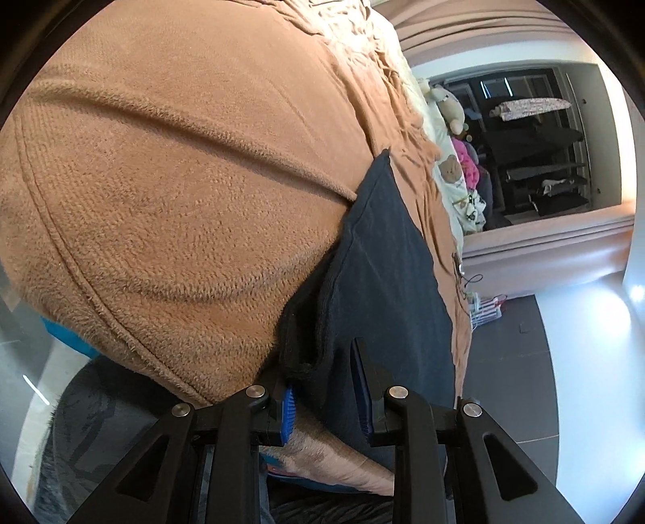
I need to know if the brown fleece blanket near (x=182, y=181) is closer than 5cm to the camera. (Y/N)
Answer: N.
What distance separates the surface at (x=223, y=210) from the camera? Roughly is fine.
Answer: About 9cm.
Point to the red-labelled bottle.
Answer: Not in this picture.
